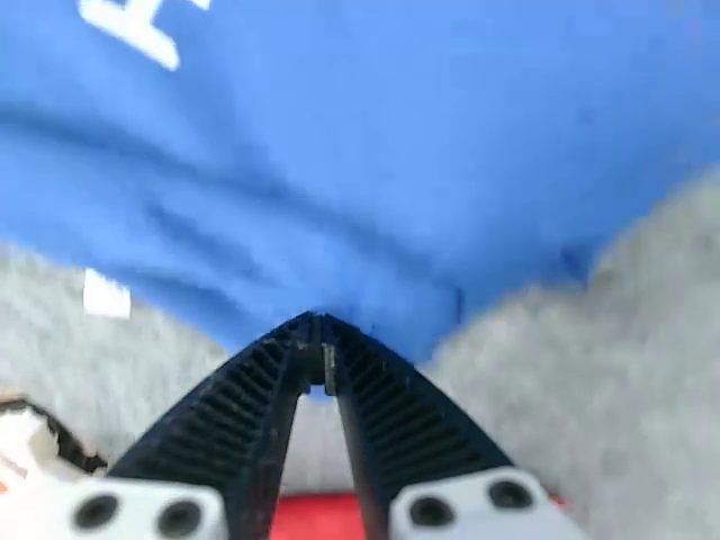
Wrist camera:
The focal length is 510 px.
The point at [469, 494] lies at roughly 7.6 cm from the camera.
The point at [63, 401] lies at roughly 22.4 cm from the camera.
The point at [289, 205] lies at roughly 13.7 cm from the camera.
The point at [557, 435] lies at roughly 16.8 cm from the camera.
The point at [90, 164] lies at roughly 14.3 cm from the camera.
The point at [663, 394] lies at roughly 14.7 cm from the camera.
